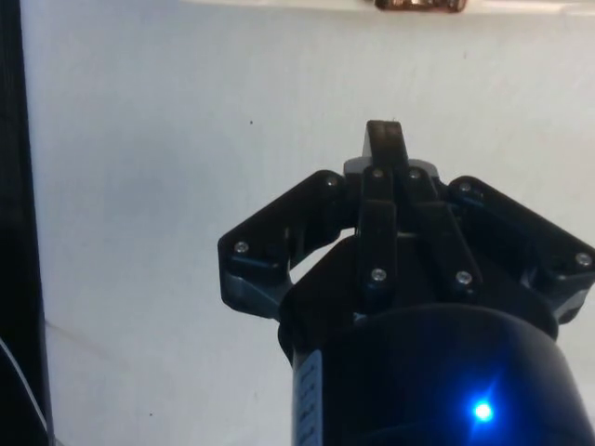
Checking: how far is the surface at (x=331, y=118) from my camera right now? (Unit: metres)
I'd estimate 0.463 m.
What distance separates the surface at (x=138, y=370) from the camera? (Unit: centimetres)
Depth: 63.2 cm.
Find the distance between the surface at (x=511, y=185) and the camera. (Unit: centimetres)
It's about 49.4 cm away.
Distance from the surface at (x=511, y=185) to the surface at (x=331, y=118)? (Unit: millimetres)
I'd say 170 mm.
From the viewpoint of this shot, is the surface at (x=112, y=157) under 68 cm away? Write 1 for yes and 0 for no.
1
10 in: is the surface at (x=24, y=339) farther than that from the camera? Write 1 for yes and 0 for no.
1
